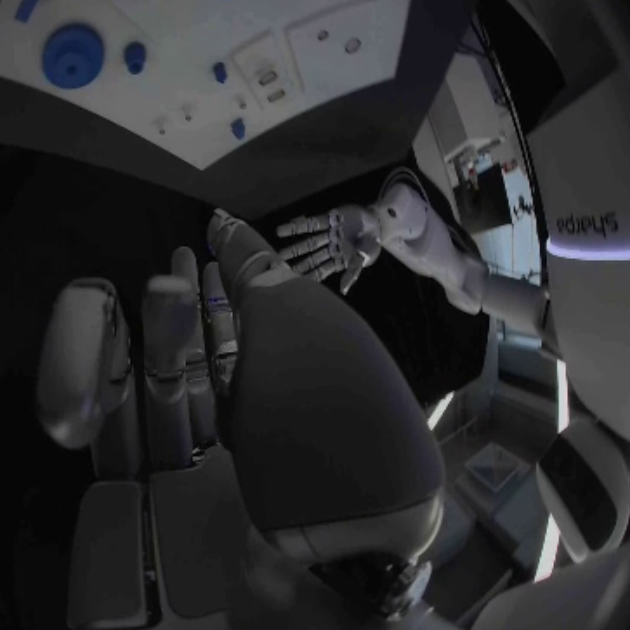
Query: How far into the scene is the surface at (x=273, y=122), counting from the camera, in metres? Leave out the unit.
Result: 0.348
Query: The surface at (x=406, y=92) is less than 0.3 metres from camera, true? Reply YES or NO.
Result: NO
